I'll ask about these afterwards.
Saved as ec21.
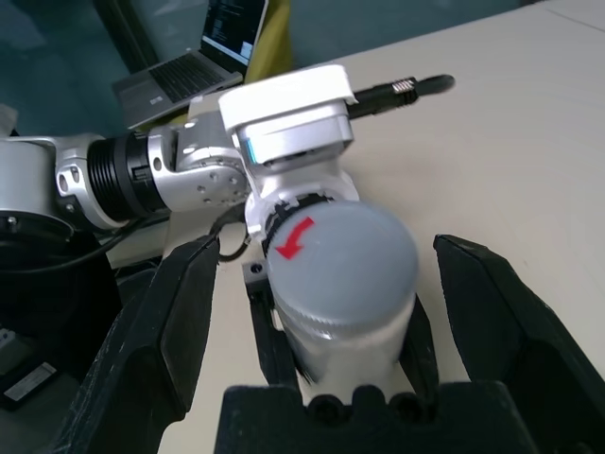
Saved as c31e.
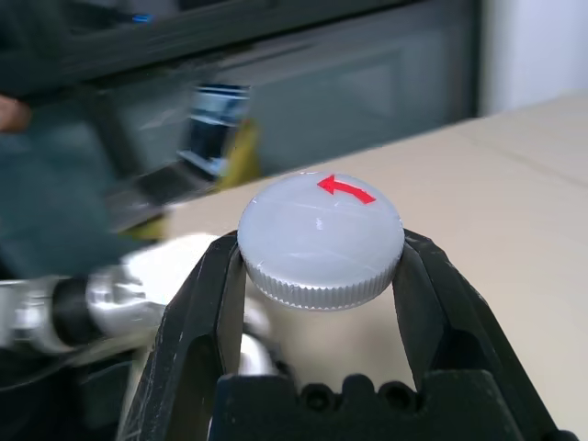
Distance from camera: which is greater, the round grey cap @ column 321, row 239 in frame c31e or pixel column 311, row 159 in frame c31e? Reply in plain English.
Probably pixel column 311, row 159 in frame c31e.

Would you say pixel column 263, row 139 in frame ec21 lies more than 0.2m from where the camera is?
nope

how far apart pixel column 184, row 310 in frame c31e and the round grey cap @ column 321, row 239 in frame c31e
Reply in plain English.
My estimate is 0.045m.

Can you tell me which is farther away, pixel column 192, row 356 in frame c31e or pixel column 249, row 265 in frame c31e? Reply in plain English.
It's pixel column 249, row 265 in frame c31e.

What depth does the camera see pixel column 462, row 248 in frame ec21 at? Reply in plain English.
Roughly 0.107m.

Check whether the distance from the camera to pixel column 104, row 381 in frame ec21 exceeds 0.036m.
yep

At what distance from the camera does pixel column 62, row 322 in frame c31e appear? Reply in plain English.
Around 0.293m.

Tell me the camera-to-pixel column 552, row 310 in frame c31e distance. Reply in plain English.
Pixel column 552, row 310 in frame c31e sits about 0.327m away.

